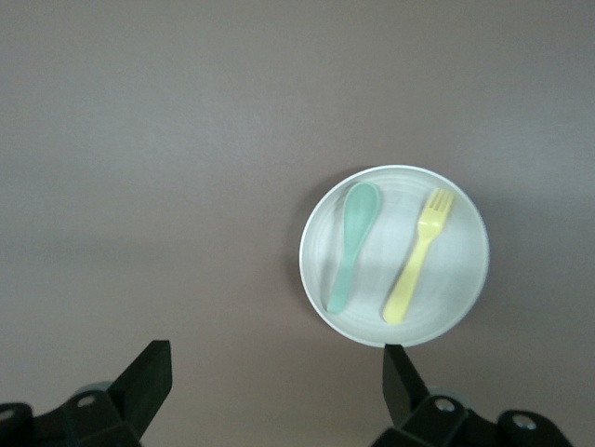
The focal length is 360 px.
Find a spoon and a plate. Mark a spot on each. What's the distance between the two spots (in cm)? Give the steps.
Spoon: pixel (363, 200), depth ≈ 38.6 cm
Plate: pixel (453, 272), depth ≈ 40.3 cm
Gap in the image plane ≈ 13.1 cm
Depth gap = 40.3 − 38.6 = 1.7 cm
Distance = √(gap in the image plane² + depth gap²) = √(13.1² + 1.7²) = 13.2 cm
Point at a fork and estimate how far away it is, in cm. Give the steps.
Location: (437, 209)
Edges: (392, 323), (443, 189)
Size in pixels = √((443 − 392)² + (323 − 189)²) = 143 px
True size ≈ 16.0 cm
Distance = focal length × true size ÷ size in pixels = 360 × 16.0 ÷ 143 = 40.3 cm
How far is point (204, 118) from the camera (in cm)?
38.7
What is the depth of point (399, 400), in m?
0.125
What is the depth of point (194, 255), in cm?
41.1
